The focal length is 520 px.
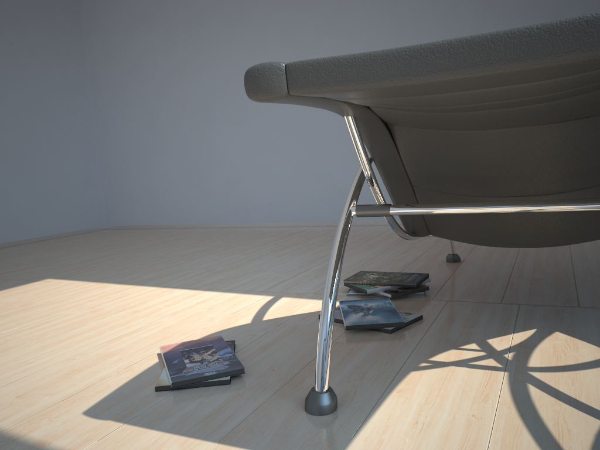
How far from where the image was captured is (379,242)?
352 centimetres

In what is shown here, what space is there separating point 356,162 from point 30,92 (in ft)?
10.7

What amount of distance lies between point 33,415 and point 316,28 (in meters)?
3.96

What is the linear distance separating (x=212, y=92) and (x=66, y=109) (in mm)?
1643

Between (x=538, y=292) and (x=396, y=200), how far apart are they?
2.74 feet

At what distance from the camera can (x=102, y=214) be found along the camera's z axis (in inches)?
230

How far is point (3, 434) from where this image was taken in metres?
1.15

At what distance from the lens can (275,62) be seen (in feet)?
2.38

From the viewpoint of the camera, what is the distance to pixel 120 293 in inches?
98.0

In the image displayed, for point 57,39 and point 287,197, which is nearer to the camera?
point 287,197

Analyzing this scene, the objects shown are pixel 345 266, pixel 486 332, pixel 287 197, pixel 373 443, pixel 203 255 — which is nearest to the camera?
pixel 373 443

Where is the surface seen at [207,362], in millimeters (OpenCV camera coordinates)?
(-254, 377, 1419)

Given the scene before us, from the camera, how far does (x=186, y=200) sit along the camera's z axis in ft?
17.5

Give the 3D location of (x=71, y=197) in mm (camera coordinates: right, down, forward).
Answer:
(-2404, -286, 5460)

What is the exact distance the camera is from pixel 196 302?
222 centimetres

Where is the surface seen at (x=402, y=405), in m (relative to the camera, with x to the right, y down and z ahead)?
(0.23, 0.40, 1.15)

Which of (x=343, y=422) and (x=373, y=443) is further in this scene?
(x=343, y=422)

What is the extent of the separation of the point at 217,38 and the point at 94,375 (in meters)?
4.10

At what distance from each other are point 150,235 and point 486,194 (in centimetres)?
401

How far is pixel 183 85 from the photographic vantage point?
16.9 feet

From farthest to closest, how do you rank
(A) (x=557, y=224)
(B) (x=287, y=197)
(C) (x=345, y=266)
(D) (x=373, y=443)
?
(B) (x=287, y=197) → (C) (x=345, y=266) → (A) (x=557, y=224) → (D) (x=373, y=443)

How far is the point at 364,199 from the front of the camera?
449cm

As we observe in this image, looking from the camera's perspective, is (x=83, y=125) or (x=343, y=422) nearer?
(x=343, y=422)
